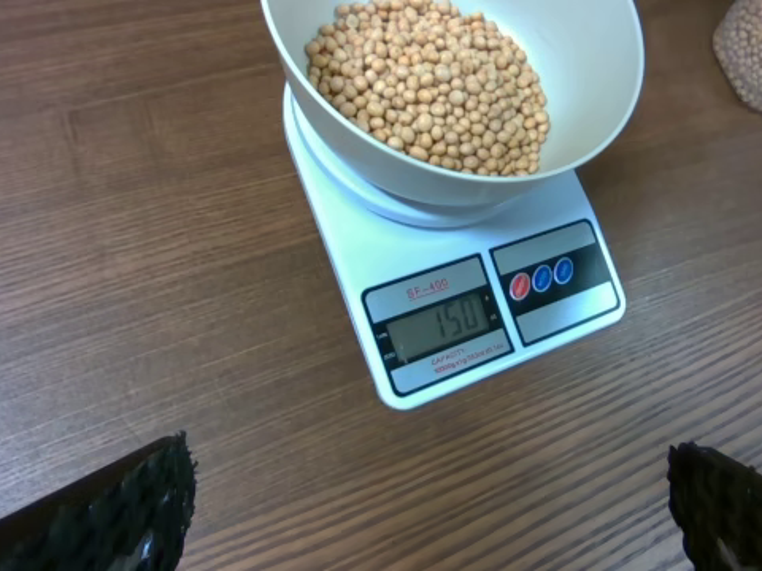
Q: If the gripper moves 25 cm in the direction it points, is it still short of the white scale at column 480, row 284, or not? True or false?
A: false
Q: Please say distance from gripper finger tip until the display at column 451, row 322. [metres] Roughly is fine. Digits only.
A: 0.17
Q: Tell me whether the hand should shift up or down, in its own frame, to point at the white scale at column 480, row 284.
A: down
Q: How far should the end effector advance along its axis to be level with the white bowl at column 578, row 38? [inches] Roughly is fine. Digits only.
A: 9
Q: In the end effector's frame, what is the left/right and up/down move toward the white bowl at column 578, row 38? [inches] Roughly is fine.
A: 3 to the right and 3 up
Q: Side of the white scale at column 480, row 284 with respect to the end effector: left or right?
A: right
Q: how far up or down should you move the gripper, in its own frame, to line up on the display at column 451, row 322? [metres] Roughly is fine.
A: 0.06 down
